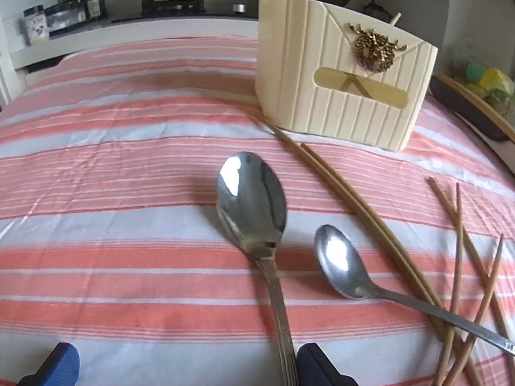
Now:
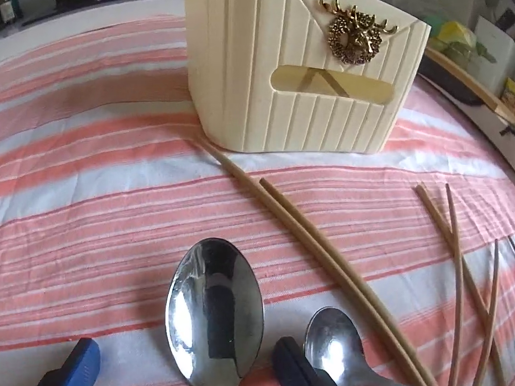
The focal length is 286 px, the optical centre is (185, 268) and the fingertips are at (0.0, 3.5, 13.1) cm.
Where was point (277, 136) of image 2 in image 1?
[317, 121]
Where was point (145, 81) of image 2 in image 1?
[220, 79]
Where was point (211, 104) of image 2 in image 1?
[271, 93]
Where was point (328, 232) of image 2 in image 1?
[349, 182]
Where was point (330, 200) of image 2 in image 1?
[352, 166]
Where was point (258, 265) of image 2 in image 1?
[293, 188]
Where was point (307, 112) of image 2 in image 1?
[340, 105]
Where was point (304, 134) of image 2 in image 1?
[338, 123]
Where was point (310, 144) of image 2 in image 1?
[342, 133]
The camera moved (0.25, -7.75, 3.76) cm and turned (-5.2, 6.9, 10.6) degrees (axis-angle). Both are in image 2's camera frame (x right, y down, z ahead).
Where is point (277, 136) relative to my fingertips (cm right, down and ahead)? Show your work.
In image 1: (317, 121)
Lens distortion: too large to triangulate
Estimated depth ≈ 16.7 cm
Right of the camera ≈ 6.0 cm
Down from the camera ≈ -8.7 cm
From the fingertips = (right, down, depth) − fingertips = (6.0, -8.7, 16.7) − (0.0, 3.5, 13.1) = (6.0, -12.2, 3.6) cm
Would closing now pinch that exact spot? no
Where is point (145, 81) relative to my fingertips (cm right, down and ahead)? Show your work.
In image 1: (220, 79)
Lens distortion: too large to triangulate
Estimated depth ≈ 24.0 cm
Right of the camera ≈ -3.9 cm
Down from the camera ≈ -18.6 cm
From the fingertips = (right, down, depth) − fingertips = (-3.9, -18.6, 24.0) − (0.0, 3.5, 13.1) = (-3.9, -22.1, 10.9) cm
Would closing now pinch that exact spot? no
